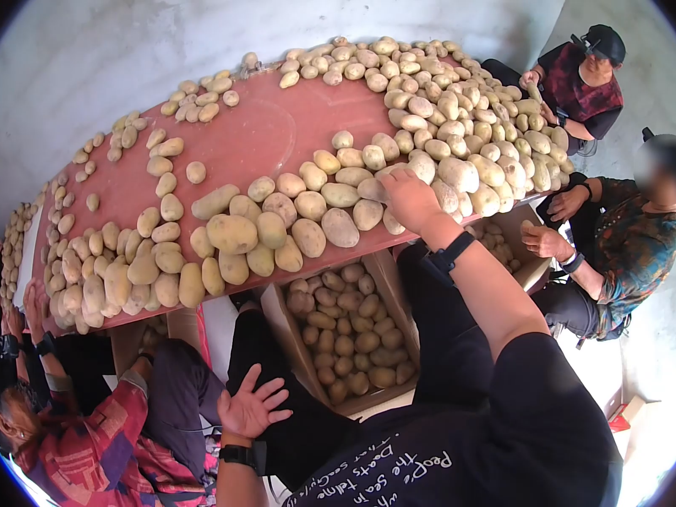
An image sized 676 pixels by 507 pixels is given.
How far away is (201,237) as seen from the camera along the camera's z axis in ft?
1.54

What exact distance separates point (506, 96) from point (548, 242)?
50.3 cm

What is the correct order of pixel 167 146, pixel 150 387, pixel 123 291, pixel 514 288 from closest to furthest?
pixel 514 288, pixel 123 291, pixel 150 387, pixel 167 146

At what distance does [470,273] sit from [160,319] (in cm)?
98.4

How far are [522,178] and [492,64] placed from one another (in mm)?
867

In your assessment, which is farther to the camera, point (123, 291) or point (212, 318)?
point (212, 318)

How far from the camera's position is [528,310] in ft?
0.90

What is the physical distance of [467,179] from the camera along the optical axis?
46.7 cm

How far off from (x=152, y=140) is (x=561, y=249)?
1162mm

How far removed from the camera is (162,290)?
415 millimetres

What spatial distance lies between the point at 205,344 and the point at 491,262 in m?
0.88

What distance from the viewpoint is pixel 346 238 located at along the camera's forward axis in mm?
481

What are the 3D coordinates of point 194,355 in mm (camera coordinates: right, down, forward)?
(-336, 240, 510)

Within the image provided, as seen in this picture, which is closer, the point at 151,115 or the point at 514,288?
the point at 514,288

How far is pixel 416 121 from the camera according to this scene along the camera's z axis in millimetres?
558

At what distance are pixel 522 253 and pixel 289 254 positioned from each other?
919 millimetres

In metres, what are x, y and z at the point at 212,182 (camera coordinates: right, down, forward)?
(-0.306, -0.172, 0.563)

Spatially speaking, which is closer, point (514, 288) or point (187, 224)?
point (514, 288)

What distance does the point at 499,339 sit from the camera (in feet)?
0.98

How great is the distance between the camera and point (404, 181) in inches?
16.30

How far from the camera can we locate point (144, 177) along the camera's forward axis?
562 millimetres

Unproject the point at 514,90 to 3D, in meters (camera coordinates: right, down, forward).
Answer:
(0.603, -0.554, 0.601)

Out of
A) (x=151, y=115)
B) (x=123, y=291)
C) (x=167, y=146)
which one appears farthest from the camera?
(x=151, y=115)
